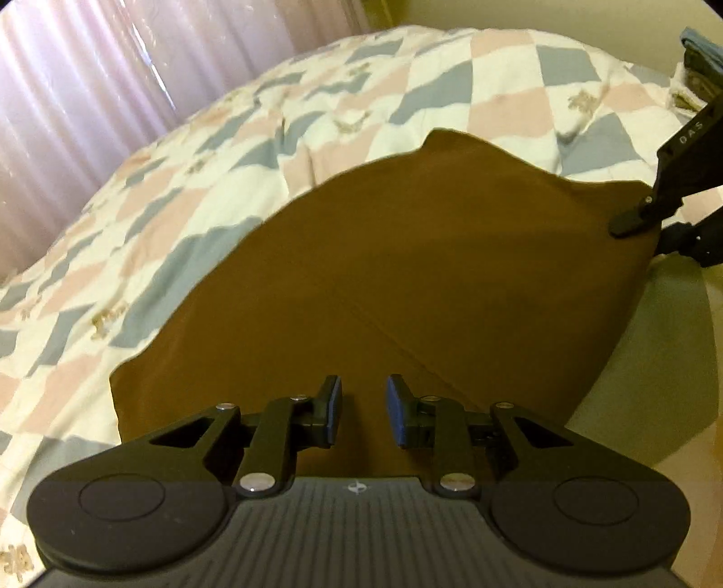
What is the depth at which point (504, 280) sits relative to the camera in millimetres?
201

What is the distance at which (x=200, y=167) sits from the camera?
549mm

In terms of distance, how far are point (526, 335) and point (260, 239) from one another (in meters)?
0.24

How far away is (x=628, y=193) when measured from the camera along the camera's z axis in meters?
0.22

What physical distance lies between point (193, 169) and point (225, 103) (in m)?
0.36

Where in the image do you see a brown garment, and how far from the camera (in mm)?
(407, 281), 219 mm

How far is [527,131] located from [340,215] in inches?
10.32

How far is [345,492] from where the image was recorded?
0.06 m

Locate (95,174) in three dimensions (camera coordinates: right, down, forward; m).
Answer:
(-1.196, -0.602, 1.085)

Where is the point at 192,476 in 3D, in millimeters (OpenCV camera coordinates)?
(-36, 35, 59)

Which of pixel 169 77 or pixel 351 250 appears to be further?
pixel 169 77

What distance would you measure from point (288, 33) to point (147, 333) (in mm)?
1695

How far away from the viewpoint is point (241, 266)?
291 millimetres

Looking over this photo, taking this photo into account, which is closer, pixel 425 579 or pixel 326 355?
pixel 425 579

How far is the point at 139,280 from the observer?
1.209 ft

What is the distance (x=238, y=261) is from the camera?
0.30m

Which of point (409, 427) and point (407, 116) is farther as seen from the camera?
point (407, 116)

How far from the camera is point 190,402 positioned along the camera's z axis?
213mm
